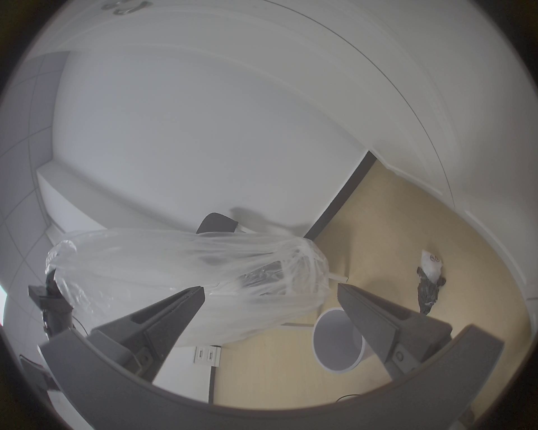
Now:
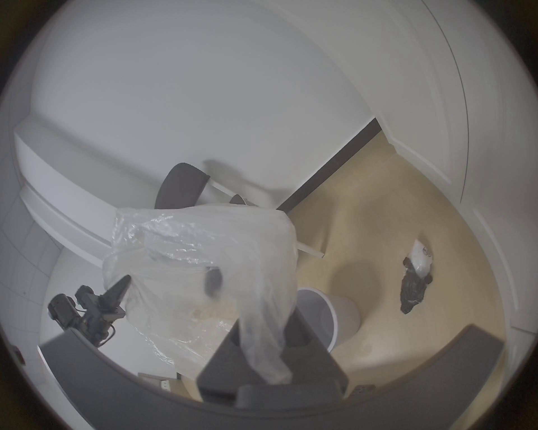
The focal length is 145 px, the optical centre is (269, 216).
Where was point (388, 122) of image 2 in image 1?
[380, 153]
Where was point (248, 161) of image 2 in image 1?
[269, 205]
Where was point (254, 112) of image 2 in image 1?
[268, 164]
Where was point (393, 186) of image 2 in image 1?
[398, 205]
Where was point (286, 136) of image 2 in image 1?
[298, 180]
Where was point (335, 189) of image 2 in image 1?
[349, 217]
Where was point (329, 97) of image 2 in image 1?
[328, 139]
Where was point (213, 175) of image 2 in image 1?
[240, 220]
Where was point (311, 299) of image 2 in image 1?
[341, 320]
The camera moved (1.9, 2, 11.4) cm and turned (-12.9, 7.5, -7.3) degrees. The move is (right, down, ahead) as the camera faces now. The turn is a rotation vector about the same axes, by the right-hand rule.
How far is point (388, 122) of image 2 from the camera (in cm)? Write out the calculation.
Match in image 1: (380, 153)
Lens distortion: too large to triangulate
Depth by eye ≈ 35.4 cm
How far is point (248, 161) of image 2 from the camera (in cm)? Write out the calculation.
Match in image 1: (269, 205)
Lens distortion: small
Corrected for the turn = (269, 205) rotated by (12.9, -7.5, 7.3) degrees = (253, 170)
Parallax in y = 170 − 161 = 9 px, too small to triangulate
Depth by eye ≈ 77.2 cm
